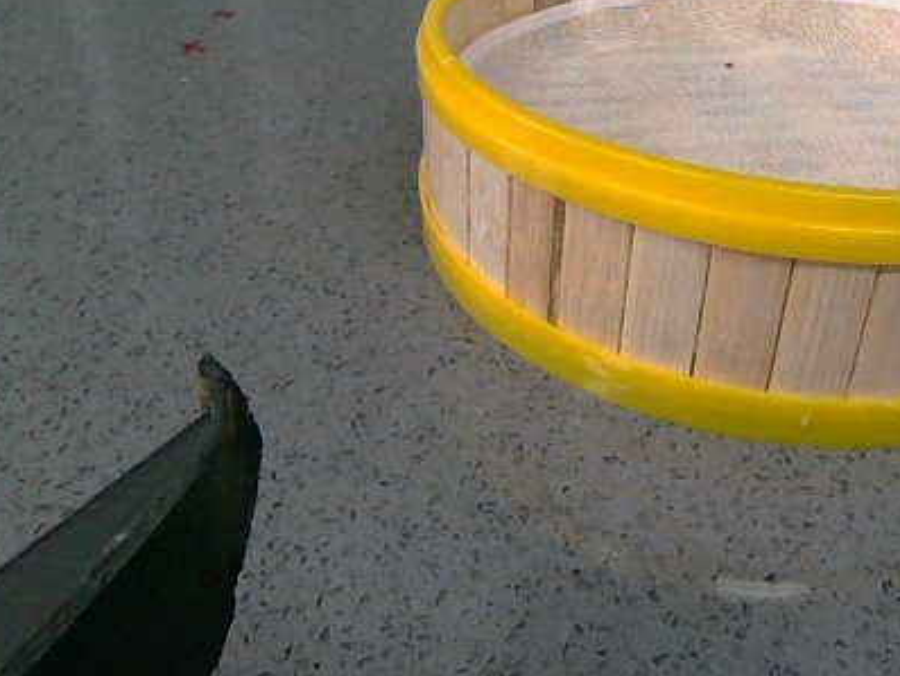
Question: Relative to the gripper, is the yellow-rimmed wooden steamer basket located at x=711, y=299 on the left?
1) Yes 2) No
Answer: 2

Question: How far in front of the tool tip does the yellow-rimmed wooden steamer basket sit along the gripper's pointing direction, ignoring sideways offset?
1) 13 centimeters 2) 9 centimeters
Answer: 2

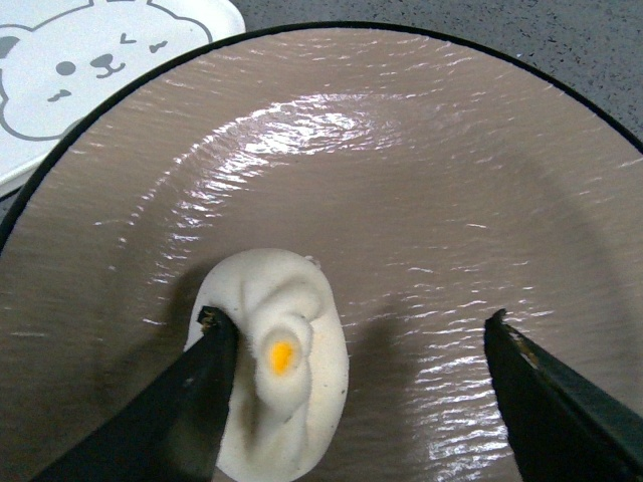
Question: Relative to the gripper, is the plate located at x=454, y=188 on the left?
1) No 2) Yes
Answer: 1

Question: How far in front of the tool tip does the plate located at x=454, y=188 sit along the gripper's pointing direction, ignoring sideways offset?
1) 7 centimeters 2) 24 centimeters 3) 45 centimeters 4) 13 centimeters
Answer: 1

